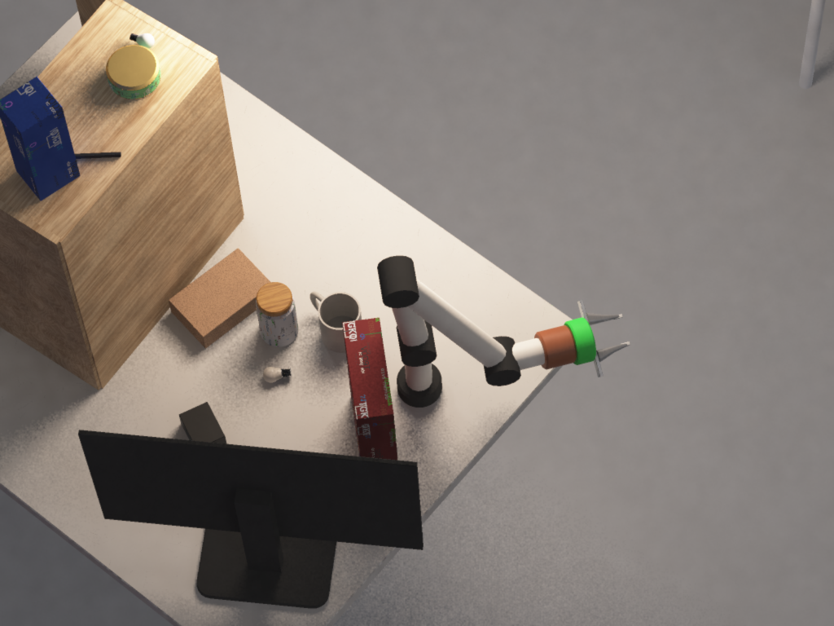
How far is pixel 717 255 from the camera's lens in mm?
6143

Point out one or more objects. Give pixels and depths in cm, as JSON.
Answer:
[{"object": "monitor", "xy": [257, 509], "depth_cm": 460.7}]

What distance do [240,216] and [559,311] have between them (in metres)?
0.585

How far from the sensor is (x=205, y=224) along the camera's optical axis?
5020 mm

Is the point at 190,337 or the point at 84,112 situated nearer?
the point at 84,112

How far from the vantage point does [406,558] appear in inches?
230.17

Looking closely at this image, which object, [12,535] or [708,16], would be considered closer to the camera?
[12,535]

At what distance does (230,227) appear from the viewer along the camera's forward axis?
201.70 inches

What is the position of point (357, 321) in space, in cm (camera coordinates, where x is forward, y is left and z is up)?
(474.4, 9.7, -1.4)

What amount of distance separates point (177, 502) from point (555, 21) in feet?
6.855

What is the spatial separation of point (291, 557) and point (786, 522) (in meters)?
1.387

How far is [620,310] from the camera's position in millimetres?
6089

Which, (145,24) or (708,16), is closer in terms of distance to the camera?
(145,24)

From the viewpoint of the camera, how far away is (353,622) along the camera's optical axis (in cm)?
578.7

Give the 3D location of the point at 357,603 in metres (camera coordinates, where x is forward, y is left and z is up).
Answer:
(5.805, 0.117, -0.575)

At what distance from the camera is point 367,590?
5817 mm

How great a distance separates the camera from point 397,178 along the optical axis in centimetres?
625.3

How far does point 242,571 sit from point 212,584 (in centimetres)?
5.2
